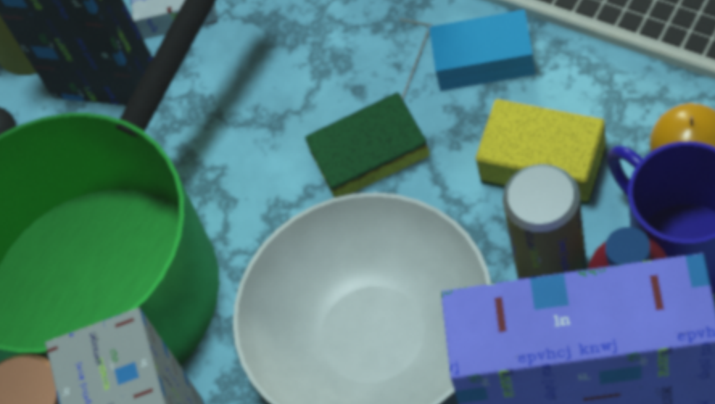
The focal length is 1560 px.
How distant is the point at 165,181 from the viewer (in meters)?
1.24

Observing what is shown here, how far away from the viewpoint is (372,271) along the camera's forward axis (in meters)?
1.21

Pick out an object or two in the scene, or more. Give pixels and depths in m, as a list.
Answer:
- block (482,50): 1.261 m

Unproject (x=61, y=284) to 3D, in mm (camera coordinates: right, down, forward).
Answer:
(-238, 66, 1256)

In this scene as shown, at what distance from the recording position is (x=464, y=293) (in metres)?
0.96

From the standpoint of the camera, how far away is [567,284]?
955mm

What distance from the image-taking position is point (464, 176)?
1.24 meters

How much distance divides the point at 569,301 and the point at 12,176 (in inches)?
19.72

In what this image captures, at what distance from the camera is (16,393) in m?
1.08

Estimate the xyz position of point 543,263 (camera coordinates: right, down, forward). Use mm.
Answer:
(132, 43, 1103)

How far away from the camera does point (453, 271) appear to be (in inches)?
46.44

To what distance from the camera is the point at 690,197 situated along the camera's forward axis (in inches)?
46.54

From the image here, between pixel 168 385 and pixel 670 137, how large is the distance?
417 millimetres
